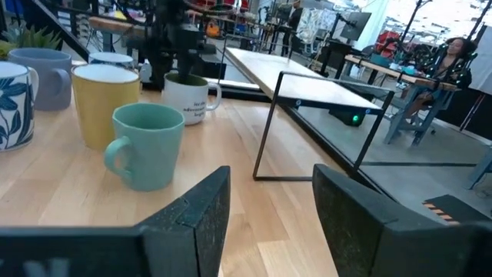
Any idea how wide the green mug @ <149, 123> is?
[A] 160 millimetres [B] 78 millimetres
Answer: [B]
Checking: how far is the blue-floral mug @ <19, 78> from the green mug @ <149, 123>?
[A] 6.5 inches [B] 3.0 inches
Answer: [A]
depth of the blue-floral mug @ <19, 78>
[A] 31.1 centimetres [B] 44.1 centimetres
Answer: [A]
